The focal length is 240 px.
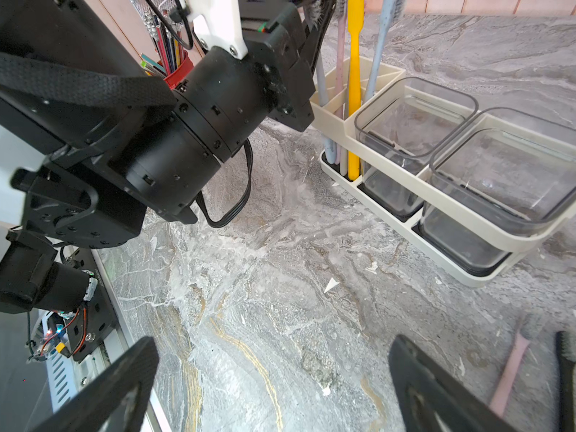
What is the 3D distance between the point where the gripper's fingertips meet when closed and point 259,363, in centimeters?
20.0

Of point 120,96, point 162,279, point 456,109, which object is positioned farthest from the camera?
point 162,279

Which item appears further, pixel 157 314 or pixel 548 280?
pixel 157 314

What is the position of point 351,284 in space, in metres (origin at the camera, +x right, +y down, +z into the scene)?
(0.070, 0.072, 0.277)

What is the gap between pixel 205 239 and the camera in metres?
0.371

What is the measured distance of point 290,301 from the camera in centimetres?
28.8

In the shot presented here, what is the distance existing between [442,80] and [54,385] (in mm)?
709

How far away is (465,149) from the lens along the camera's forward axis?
198mm

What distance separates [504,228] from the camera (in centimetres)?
17.0

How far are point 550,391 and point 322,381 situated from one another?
17.5cm

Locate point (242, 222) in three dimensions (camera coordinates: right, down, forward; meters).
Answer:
(-0.071, 0.009, 0.366)

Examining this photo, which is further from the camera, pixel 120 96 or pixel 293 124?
pixel 293 124

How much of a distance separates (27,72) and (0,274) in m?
0.309

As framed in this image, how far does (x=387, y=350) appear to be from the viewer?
23.8 cm

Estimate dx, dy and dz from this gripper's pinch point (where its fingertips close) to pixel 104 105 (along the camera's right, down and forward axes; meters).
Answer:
(-0.080, -0.097, 0.011)

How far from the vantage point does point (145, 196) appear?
0.146 metres

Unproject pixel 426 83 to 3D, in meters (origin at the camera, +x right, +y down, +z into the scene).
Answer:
(0.128, -0.116, 0.232)

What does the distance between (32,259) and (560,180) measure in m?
0.524

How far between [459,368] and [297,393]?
146mm

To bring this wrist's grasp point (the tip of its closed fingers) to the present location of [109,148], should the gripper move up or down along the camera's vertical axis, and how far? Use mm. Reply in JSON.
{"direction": "up", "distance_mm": 83}

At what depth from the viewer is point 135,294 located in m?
0.362

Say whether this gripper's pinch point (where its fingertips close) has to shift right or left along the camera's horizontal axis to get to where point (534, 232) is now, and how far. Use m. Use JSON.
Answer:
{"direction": "right", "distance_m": 0.159}

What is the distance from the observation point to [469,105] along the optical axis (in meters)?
0.211

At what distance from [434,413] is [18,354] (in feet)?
1.967

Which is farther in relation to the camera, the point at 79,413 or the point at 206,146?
the point at 206,146

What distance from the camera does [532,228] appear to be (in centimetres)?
16.0

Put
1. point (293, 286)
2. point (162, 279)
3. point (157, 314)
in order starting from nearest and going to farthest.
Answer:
point (293, 286), point (157, 314), point (162, 279)
